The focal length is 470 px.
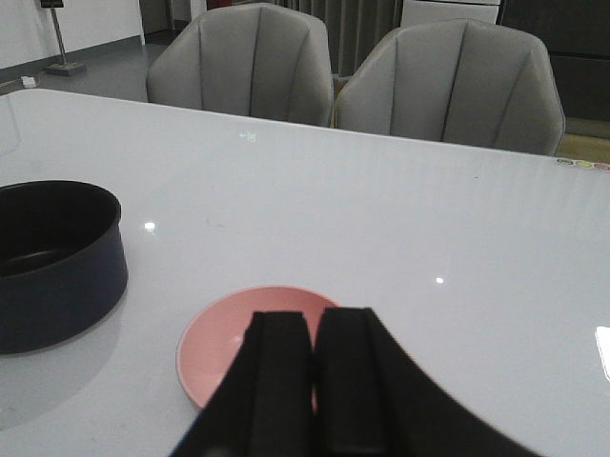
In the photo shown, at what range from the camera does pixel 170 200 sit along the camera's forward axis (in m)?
0.65

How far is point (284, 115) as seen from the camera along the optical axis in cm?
121.2

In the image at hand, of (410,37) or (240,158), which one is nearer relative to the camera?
(240,158)

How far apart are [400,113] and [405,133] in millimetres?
50

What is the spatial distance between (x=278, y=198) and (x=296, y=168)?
0.354ft

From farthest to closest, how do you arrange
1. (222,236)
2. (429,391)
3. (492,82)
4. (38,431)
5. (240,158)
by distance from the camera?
(492,82), (240,158), (222,236), (38,431), (429,391)

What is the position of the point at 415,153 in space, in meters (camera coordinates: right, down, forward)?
(0.197, -0.112, 0.819)

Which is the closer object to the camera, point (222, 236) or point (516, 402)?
point (516, 402)

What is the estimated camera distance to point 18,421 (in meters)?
0.35

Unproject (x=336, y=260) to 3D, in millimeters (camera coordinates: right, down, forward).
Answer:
(40, 49, 540)

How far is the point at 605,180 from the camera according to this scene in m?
0.75

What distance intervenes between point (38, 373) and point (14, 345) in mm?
32

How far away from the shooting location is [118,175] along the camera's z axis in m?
0.71

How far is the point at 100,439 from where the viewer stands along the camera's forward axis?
1.116ft

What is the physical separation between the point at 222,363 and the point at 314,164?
0.45m

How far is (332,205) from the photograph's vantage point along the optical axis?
2.144 feet

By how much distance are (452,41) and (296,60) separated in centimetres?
36.7

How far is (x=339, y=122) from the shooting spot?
1.10 meters

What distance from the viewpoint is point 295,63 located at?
1.16m

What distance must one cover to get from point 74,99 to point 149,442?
88.8 cm

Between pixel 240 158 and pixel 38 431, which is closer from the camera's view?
pixel 38 431

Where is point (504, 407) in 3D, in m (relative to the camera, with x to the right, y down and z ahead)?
(0.160, 0.150, 0.375)

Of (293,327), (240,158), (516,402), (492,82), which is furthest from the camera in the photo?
(492,82)
